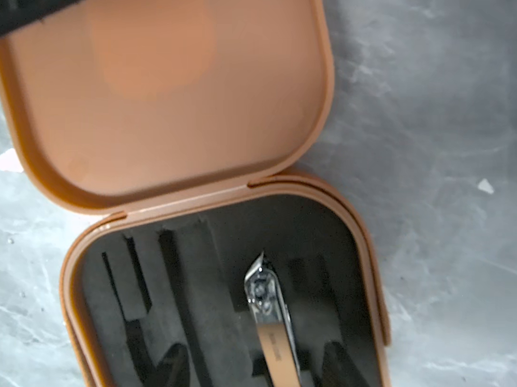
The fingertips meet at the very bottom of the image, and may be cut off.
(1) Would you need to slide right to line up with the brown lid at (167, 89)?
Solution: No
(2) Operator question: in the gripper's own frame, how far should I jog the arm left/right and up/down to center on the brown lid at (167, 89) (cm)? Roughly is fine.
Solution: 2 centimetres to the left; 7 centimetres up
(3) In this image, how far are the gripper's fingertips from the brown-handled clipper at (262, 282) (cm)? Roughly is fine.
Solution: About 2 centimetres
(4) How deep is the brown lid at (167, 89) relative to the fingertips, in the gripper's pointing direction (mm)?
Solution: About 43 millimetres
